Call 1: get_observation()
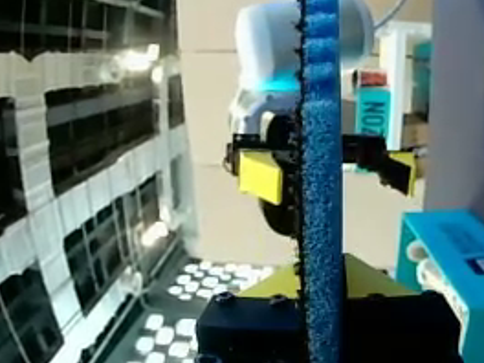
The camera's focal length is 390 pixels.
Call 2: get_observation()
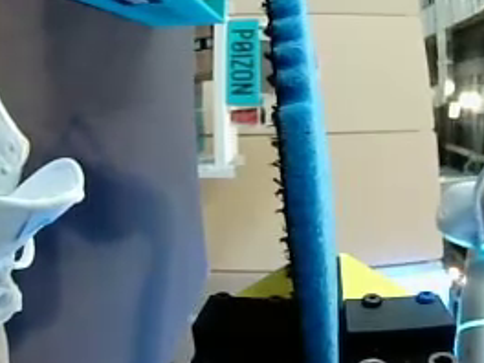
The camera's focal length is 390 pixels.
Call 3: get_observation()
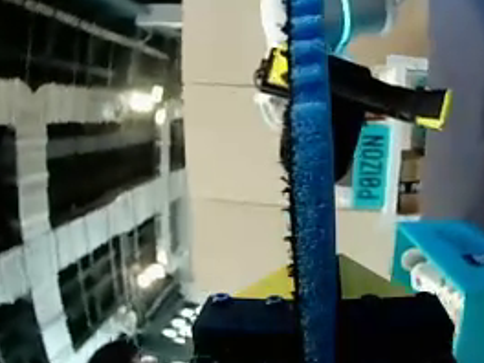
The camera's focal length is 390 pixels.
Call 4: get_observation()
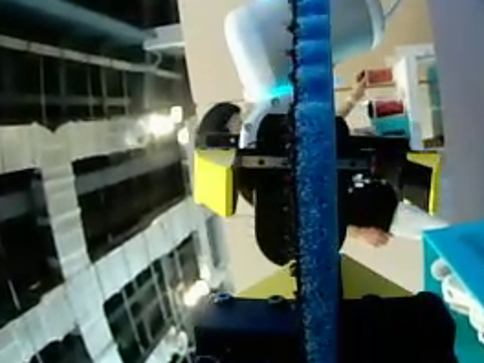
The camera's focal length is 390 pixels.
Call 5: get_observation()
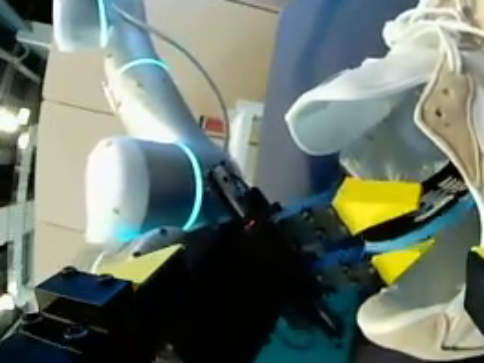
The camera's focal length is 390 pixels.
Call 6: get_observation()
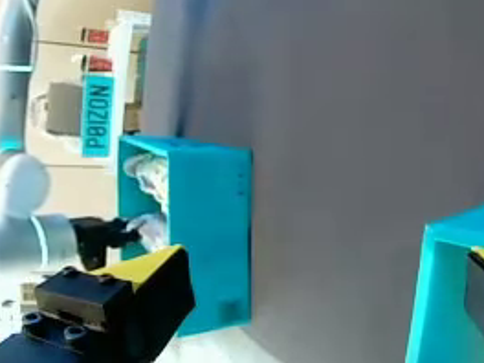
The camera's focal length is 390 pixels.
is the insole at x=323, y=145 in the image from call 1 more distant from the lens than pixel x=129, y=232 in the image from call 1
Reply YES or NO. NO
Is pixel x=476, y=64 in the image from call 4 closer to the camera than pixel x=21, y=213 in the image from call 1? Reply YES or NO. YES
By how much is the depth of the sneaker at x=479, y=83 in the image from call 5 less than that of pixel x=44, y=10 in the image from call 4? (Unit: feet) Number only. 14.8
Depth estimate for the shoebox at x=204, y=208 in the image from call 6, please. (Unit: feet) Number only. 1.9
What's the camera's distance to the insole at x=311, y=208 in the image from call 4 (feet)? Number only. 0.2
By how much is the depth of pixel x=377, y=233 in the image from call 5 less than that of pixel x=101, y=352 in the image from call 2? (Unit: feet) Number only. 1.0
